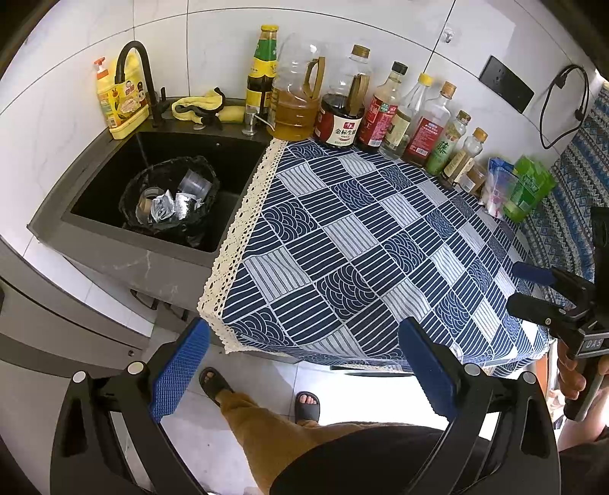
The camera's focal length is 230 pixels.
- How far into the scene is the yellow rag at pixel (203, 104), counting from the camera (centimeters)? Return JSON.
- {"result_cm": 47.8}
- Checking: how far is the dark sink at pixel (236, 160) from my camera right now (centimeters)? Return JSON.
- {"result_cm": 53.6}
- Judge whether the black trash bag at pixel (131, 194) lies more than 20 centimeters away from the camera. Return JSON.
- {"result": true}
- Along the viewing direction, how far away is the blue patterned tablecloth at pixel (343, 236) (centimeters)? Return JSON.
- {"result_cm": 39.4}
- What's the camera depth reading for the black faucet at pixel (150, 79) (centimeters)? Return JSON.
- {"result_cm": 35.8}
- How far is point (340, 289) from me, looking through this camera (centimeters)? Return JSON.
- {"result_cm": 34.5}
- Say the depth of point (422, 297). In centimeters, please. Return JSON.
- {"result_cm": 36.0}
